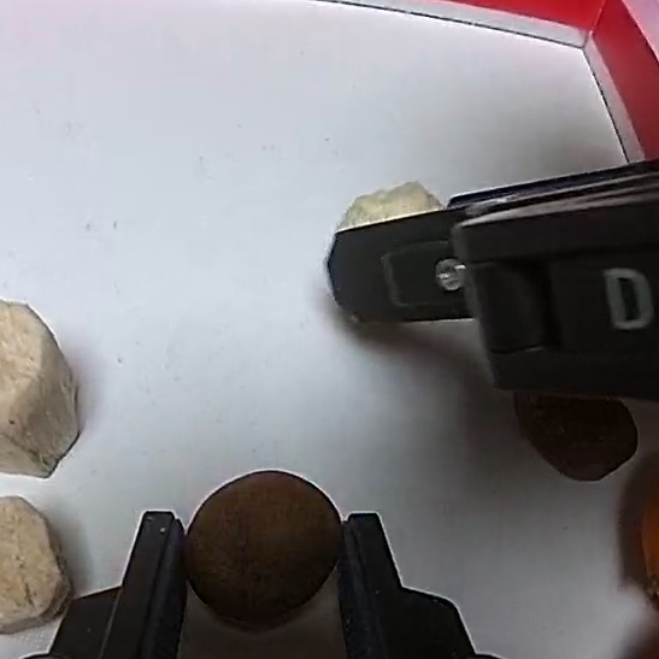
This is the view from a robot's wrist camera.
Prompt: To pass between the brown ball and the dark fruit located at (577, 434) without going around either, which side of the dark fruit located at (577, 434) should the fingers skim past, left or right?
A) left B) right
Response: A)

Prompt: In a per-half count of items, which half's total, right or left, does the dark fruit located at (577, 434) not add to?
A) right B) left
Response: B)

